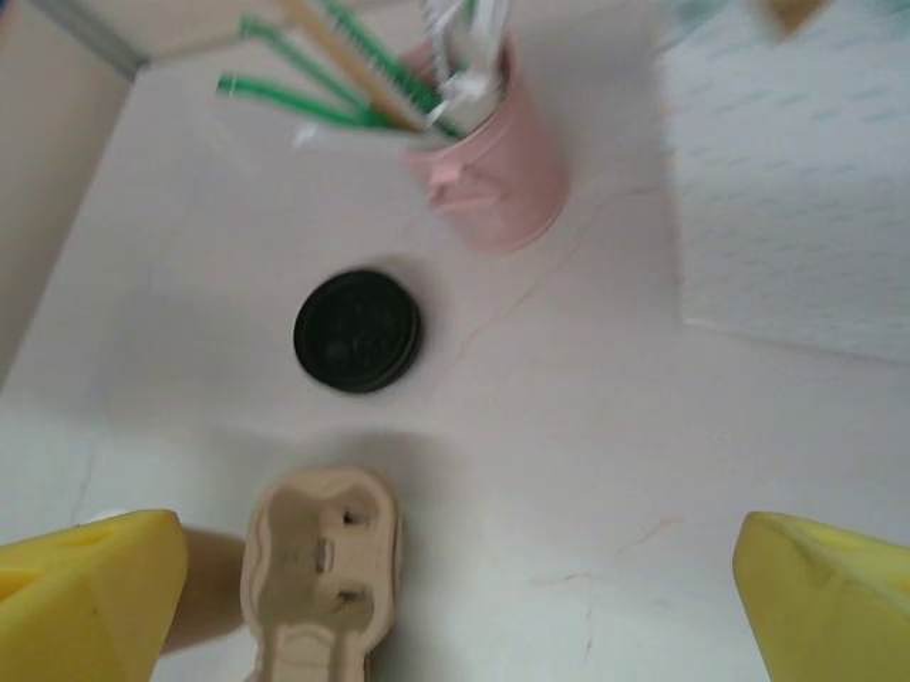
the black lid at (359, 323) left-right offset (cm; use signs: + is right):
-7.3
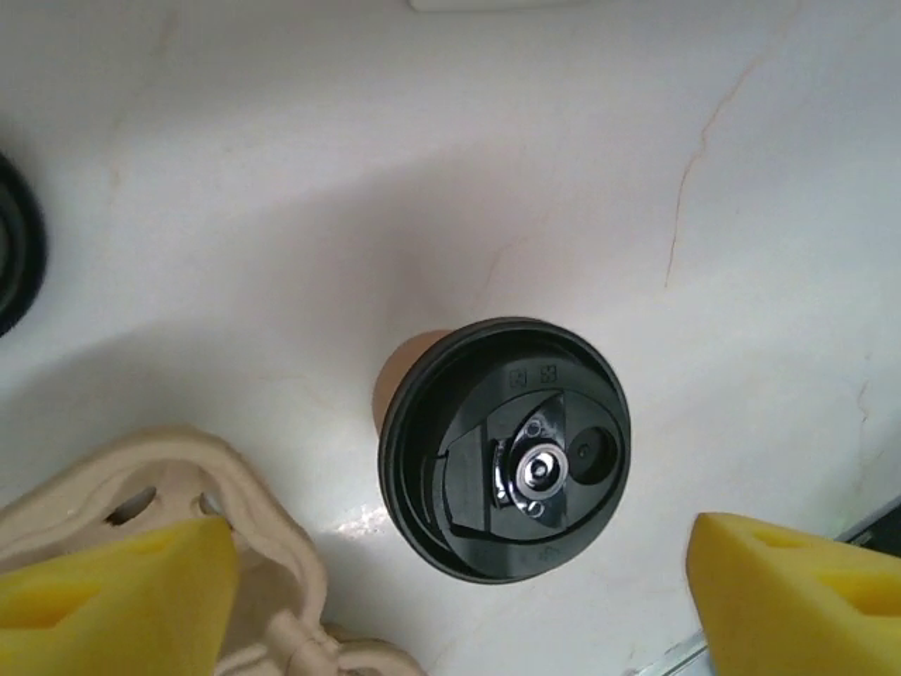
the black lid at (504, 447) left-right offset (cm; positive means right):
1.4
